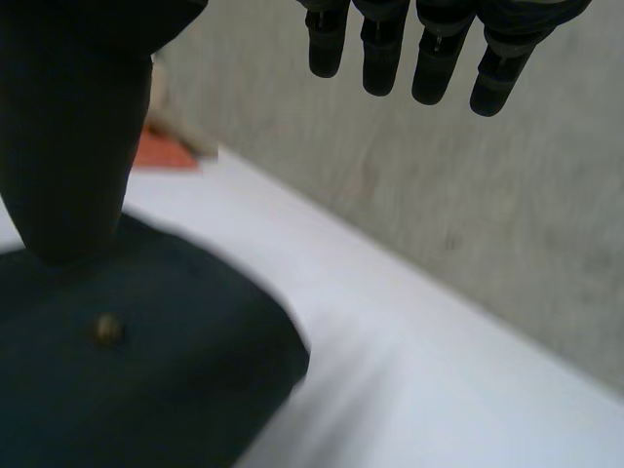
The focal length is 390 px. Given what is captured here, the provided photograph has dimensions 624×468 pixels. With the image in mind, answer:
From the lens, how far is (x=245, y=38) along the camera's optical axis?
0.775 meters

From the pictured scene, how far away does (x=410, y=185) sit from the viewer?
657 millimetres

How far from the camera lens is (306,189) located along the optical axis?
75.9 cm

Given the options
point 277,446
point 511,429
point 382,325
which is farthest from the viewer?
point 382,325

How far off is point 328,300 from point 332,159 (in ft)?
1.143

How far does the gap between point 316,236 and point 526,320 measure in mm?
355

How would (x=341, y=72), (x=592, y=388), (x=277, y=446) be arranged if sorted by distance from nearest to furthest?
(x=277, y=446), (x=592, y=388), (x=341, y=72)

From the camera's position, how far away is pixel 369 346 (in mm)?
402

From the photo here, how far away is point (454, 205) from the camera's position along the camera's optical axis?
626 millimetres

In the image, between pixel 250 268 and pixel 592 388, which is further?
pixel 592 388

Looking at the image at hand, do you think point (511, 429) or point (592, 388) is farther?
point (592, 388)

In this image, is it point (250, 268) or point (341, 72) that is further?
point (341, 72)

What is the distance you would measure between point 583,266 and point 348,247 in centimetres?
34.2

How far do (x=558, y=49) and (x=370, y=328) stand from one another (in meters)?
0.463

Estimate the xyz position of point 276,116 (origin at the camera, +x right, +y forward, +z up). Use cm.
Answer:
(-6.4, 76.7, 22.8)

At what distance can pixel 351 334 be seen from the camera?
0.406 meters

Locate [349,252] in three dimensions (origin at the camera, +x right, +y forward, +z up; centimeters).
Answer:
(6.5, 60.9, -3.3)

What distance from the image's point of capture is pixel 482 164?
23.46 inches

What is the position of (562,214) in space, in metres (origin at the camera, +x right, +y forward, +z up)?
(0.368, 0.554, 0.025)

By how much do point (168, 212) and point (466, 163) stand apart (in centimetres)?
45.2

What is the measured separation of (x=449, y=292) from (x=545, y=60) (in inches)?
14.61

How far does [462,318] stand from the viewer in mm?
565

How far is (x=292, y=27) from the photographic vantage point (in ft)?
2.361
